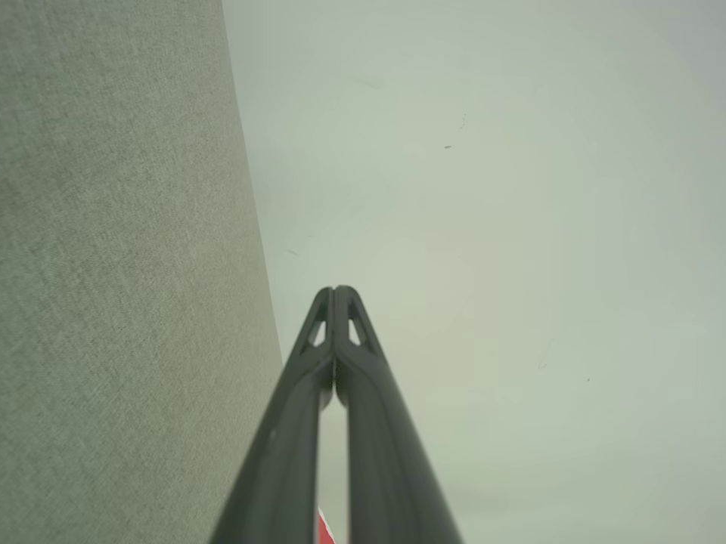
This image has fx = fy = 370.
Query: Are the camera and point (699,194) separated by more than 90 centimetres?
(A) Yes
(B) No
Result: (B) No
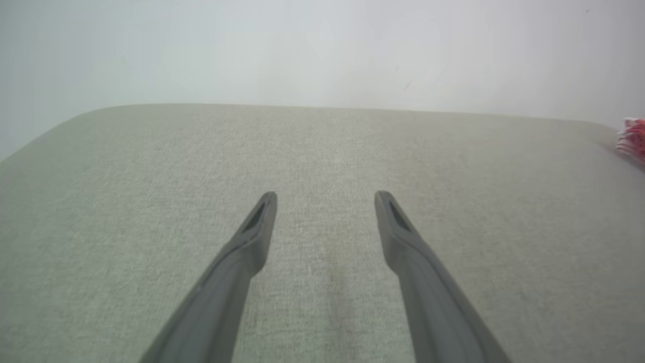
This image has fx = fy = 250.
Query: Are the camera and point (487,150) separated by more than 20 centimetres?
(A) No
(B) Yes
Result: (B) Yes
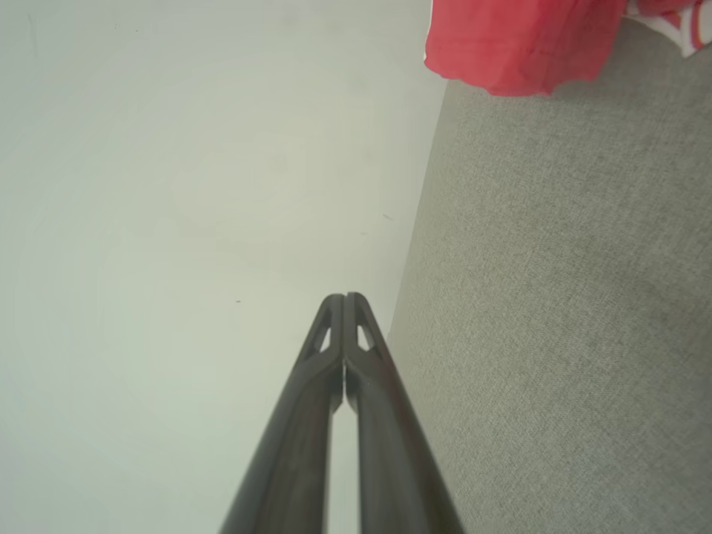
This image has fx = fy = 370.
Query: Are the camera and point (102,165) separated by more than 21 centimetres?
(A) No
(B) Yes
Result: (B) Yes
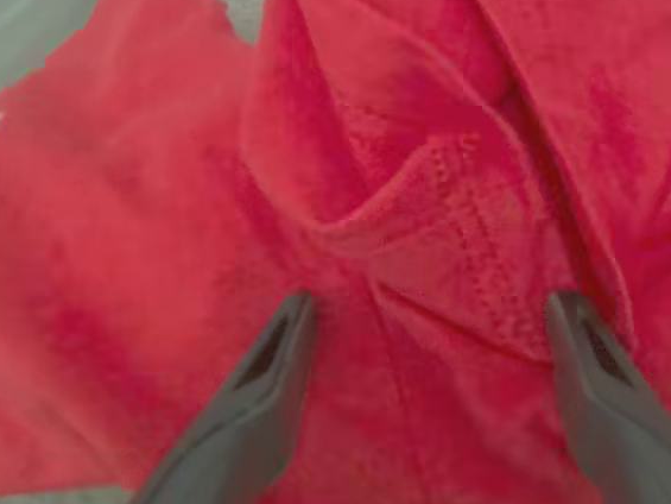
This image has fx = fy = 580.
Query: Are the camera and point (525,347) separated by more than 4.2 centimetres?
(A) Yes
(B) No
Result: (A) Yes
